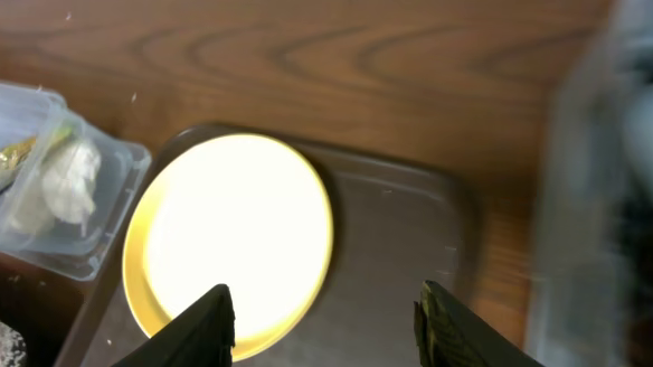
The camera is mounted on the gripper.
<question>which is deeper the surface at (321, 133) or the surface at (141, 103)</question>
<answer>surface at (141, 103)</answer>
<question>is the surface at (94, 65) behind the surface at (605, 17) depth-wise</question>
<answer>yes</answer>
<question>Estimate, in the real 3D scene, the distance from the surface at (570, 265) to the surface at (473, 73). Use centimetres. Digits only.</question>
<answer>17.7</answer>
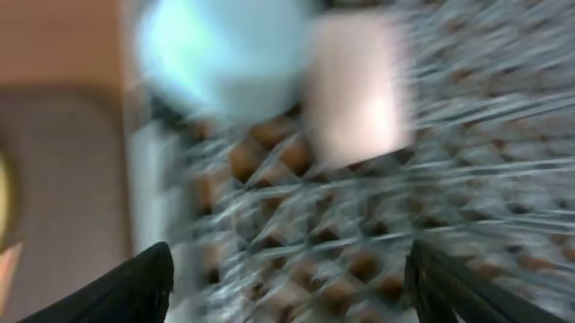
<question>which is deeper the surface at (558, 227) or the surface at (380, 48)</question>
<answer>surface at (558, 227)</answer>
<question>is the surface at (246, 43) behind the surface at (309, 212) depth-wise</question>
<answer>no</answer>
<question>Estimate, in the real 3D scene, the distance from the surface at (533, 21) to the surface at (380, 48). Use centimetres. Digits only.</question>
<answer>27.2</answer>
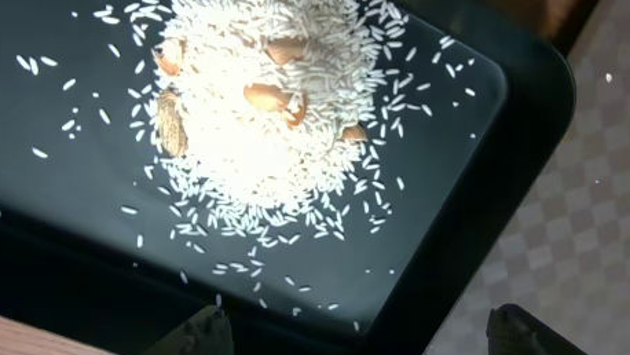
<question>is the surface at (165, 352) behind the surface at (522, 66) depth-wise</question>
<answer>no</answer>
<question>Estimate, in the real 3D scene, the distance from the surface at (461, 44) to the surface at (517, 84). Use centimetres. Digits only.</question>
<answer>3.1</answer>
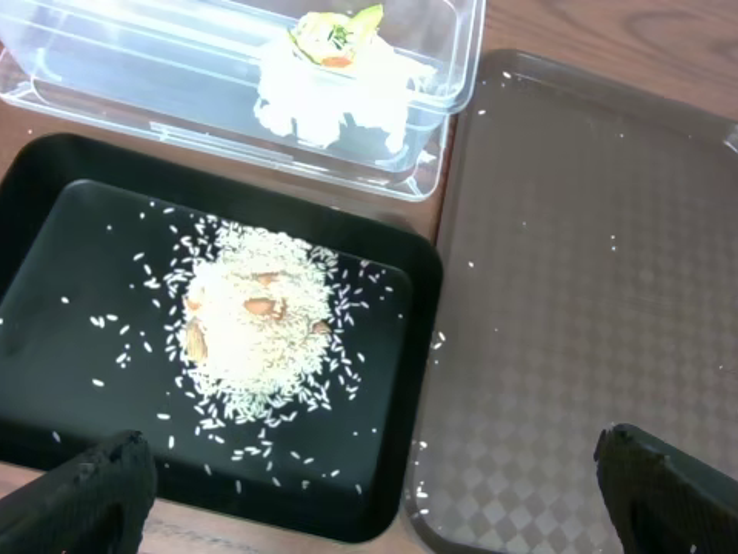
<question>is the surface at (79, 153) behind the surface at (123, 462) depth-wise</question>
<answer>yes</answer>
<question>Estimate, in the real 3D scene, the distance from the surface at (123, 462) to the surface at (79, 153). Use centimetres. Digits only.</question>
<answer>29.7</answer>
